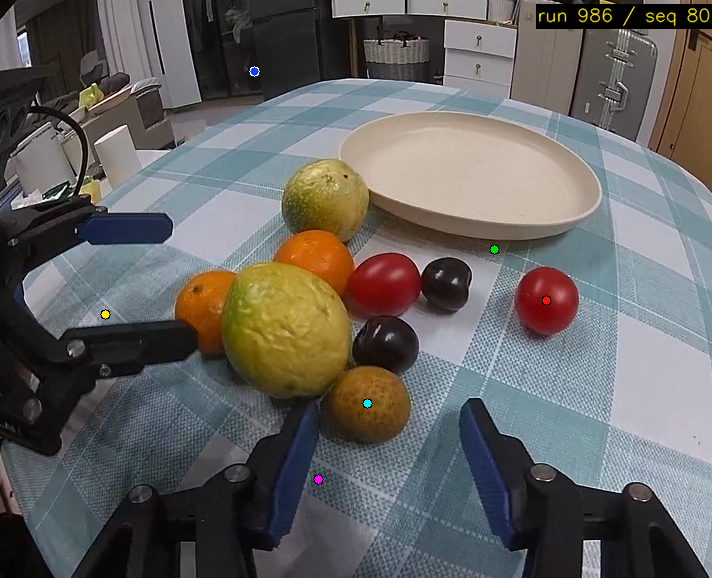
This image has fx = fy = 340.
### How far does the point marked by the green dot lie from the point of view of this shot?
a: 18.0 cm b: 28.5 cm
a

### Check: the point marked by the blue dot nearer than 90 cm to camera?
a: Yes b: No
b

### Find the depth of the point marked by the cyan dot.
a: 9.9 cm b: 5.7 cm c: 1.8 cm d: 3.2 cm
a

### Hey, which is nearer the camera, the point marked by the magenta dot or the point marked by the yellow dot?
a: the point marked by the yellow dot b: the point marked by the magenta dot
b

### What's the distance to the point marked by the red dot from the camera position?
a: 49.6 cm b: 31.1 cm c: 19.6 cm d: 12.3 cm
d

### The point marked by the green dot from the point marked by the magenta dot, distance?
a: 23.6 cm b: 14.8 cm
b

